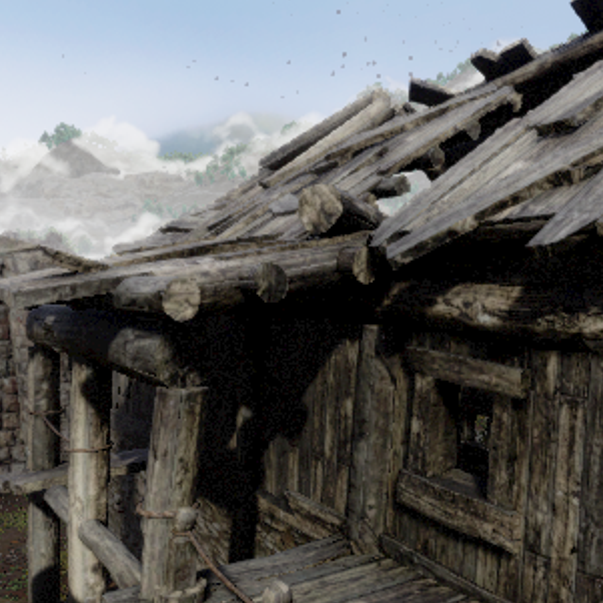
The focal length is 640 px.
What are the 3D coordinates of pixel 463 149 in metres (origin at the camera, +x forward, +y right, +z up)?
(13.27, 3.20, 2.85)

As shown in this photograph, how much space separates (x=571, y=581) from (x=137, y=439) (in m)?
8.79

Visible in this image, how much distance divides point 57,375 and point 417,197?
5648mm

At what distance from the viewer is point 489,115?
9.10m

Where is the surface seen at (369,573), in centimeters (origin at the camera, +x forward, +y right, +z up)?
(555, 63, -252)

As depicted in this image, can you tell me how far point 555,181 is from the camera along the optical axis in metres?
4.85

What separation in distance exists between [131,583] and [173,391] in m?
1.91

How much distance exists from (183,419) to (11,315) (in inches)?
542

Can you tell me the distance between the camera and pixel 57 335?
7369 mm

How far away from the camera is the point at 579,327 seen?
4.44 meters

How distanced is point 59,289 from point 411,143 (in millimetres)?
5299

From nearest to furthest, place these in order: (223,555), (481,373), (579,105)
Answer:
(481,373) < (579,105) < (223,555)

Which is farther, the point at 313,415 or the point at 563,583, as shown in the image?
the point at 313,415

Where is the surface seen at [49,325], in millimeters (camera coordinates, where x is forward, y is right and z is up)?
(7897, -3051, -350)

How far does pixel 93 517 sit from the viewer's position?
22.9 ft

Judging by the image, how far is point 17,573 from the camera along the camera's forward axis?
11.5 m

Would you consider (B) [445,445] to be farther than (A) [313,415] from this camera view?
No

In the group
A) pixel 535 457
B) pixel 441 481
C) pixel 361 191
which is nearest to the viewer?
pixel 535 457

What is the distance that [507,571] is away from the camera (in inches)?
190

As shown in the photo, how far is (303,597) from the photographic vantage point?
508cm

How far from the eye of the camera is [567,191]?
15.4 feet

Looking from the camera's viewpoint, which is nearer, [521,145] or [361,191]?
[521,145]

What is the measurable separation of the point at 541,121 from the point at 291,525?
505 centimetres
